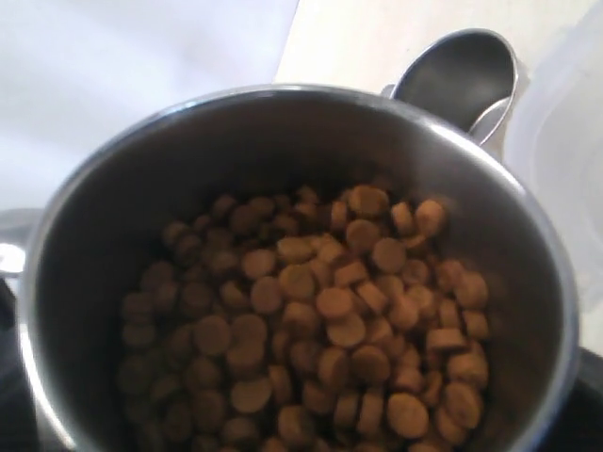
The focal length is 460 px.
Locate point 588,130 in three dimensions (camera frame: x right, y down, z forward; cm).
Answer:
(8.0, -2.1, 13.0)

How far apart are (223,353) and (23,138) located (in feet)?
1.434

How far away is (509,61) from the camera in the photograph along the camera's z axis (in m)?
0.258

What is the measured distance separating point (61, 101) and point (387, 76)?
308 mm

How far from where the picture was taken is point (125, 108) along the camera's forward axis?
0.480 m

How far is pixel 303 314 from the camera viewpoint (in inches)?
3.25

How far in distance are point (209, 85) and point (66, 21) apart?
0.151 metres

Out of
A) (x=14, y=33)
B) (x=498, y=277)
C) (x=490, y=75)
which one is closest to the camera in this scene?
(x=498, y=277)

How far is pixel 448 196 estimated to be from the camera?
0.092 m

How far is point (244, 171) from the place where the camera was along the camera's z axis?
0.342ft

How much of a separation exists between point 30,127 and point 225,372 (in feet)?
1.455

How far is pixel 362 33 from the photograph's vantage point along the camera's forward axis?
46.4 centimetres

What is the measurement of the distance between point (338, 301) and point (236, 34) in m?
0.523

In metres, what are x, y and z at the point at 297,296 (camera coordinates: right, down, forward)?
(0.000, 0.017, 0.086)

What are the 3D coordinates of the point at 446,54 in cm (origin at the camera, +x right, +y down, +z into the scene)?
(8.9, -9.1, 28.3)

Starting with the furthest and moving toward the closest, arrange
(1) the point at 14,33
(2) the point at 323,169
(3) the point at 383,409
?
(1) the point at 14,33 > (2) the point at 323,169 > (3) the point at 383,409

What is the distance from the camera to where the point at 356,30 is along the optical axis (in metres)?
0.474

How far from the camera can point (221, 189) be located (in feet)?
0.348

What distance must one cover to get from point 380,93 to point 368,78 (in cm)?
2.8

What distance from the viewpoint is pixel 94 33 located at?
46.3 centimetres

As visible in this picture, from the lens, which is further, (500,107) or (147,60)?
(147,60)

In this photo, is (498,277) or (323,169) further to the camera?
(323,169)

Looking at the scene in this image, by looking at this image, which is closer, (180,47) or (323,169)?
(323,169)
